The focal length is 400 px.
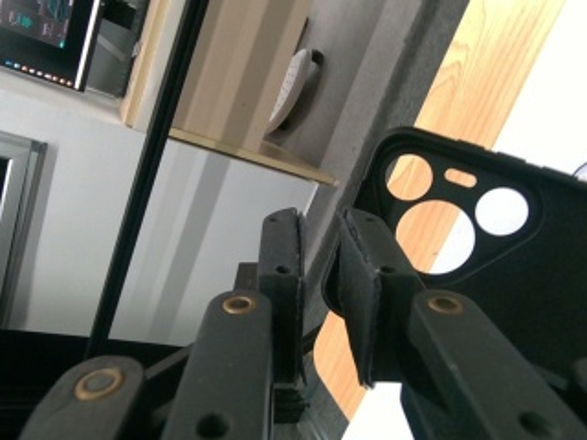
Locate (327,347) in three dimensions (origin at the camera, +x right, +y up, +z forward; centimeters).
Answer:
(3.1, -12.0, 37.4)

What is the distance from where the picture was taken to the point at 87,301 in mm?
1214

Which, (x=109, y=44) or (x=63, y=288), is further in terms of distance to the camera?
(x=109, y=44)

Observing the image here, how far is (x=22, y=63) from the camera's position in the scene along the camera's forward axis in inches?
50.10

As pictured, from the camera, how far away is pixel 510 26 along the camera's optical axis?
0.281 meters

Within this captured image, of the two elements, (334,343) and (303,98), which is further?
(303,98)

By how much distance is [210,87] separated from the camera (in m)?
1.164

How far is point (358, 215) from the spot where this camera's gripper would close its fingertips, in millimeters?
15

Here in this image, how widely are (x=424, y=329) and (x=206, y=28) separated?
1198 mm

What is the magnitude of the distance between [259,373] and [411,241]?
0.844ft

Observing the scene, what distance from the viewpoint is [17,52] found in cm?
125.7

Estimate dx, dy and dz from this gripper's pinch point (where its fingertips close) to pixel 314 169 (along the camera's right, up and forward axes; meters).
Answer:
(0.069, 0.190, 1.331)

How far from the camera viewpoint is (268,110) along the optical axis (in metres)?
1.276

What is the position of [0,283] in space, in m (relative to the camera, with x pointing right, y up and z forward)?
(-0.823, -0.178, 1.082)

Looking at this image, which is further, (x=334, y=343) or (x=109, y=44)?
(x=109, y=44)

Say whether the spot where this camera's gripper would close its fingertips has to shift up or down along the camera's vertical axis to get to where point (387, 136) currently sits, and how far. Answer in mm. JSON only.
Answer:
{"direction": "up", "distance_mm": 37}

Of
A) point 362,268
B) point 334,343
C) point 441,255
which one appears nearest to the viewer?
point 362,268

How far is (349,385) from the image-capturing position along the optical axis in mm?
334

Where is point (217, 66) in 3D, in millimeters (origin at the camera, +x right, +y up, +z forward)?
(-223, 446, 1150)

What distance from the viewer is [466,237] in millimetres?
255

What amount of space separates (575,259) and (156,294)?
1.319m

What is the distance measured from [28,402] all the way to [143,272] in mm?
459

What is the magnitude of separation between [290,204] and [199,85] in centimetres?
49.5

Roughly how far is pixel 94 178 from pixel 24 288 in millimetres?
395

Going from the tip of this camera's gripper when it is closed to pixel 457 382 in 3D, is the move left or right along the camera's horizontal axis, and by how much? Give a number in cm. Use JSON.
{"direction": "right", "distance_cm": 1.6}

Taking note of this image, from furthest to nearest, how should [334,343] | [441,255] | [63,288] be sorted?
[63,288] → [334,343] → [441,255]

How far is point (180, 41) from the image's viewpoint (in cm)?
79.5
